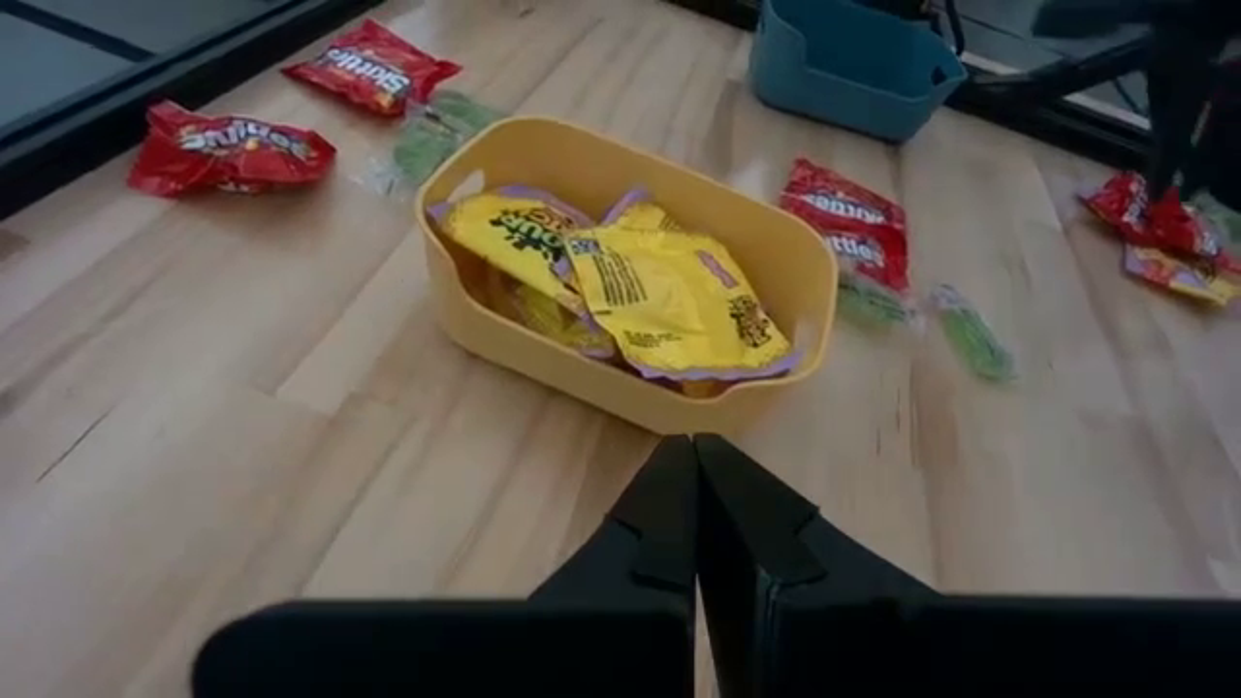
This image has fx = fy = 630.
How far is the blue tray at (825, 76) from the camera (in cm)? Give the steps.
Actual size ≈ 14.8 cm
Opposite edges: (754, 37), (947, 94)
Size in the image = √((947 − 754)² + (94 − 37)²) = 201 px
Depth = focal length × actual size / size in the image = 630 × 14.8 / 201 = 46.4 cm
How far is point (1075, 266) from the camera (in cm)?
43.2
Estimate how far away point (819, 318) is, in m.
0.235
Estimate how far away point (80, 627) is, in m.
0.164
